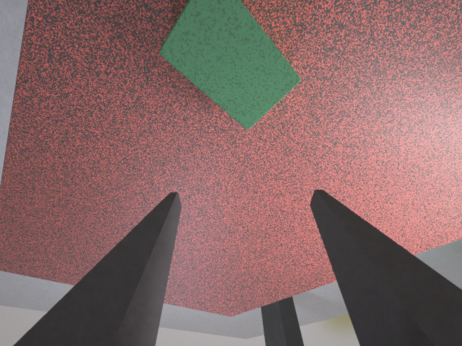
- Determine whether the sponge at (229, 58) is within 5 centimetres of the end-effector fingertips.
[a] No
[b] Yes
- [a] No
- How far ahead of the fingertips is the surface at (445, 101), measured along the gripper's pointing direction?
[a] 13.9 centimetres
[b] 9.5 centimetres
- [a] 13.9 centimetres
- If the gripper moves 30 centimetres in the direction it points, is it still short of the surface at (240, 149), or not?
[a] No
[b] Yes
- [a] No
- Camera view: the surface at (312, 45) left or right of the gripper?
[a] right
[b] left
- [a] right
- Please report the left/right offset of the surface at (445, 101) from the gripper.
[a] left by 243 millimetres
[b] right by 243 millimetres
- [b] right by 243 millimetres
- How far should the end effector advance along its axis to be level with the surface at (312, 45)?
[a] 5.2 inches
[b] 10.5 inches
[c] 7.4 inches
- [a] 5.2 inches
